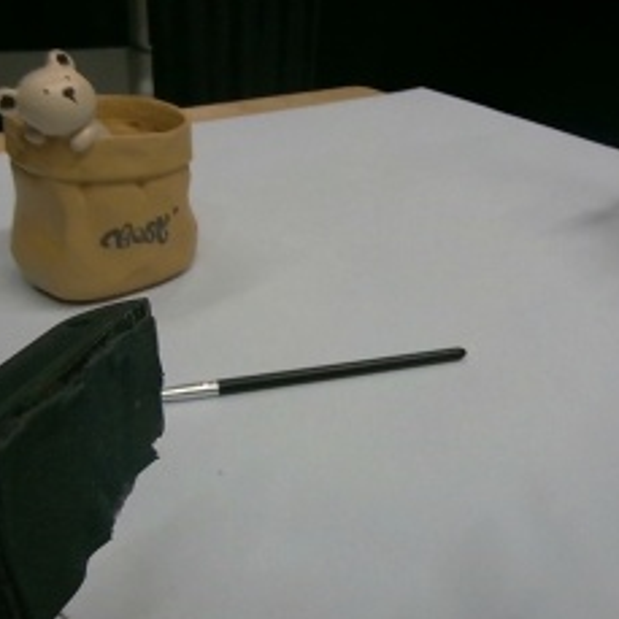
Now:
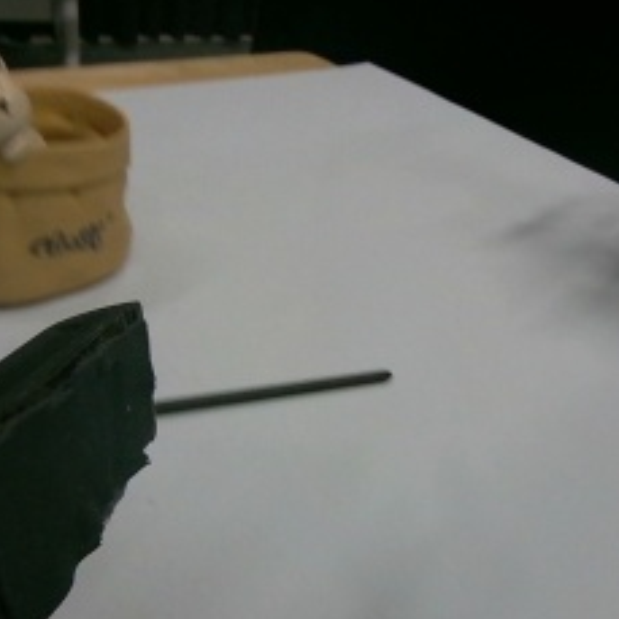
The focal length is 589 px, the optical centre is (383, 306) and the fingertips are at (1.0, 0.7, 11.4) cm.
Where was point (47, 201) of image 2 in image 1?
[115, 192]
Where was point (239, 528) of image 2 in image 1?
[309, 500]
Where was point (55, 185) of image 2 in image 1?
[122, 176]
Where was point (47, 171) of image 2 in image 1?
[113, 161]
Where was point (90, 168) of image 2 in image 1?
[154, 160]
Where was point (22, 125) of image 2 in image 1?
[90, 119]
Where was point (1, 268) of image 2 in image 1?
[75, 263]
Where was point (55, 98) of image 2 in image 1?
[123, 107]
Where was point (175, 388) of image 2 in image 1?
[243, 369]
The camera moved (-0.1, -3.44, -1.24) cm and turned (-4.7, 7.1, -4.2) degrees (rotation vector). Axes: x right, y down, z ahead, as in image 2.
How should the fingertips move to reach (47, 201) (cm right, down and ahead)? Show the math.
Match in image 1: (115, 192)
Lens distortion: small
Corrected for the turn = (115, 192) rotated by (4.7, -7.1, 4.2) degrees = (26, 107)
Disparity in y = 107 − 201 = -94 px
Pixels from centre = 107 − 306 = -199 px
Depth = (focal length × move down − pixels from centre × move ahead) / disparity = (589 × (-3.44) − (-199) × (-1.24)) / (-94) = (-2026.16 − 246.76) / (-94) = -2272.92 / (-94) = 24.2 cm
Right of the camera ≈ -13.9 cm
Down from the camera ≈ -4.4 cm
From the fingertips = (right, down, depth) − fingertips = (-13.9, -4.4, 24.2) − (1.0, 0.7, 11.4) = (-14.9, -5.1, 12.8) cm
Between the fingers? no
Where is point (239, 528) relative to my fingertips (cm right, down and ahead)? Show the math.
Match in image 1: (309, 500)
Lens distortion: small
Corrected for the turn = (309, 500) rotated by (4.7, -7.1, 4.2) degrees = (224, 443)
Disparity in y = 443 − 528 = -85 px
Pixels from centre = 443 − 306 = 137 px
Depth = (focal length × move down − pixels from centre × move ahead) / disparity = (589 × (-3.44) − 137 × (-1.24)) / (-85) = (-2026.16 − (-169.88)) / (-85) = -1856.28 / (-85) = 21.8 cm
Right of the camera = (x − centre x) × depth / focal length = (239 − 383) × 21.8 / 589 = -5.3 cm
Down from the camera = (y − centre y) × depth / focal length = (528 − 306) × 21.8 / 589 = 8.2 cm
From the fingertips = (right, down, depth) − fingertips = (-5.3, 8.2, 21.8) − (1.0, 0.7, 11.4) = (-6.3, 7.5, 10.4) cm
Between the fingers? no
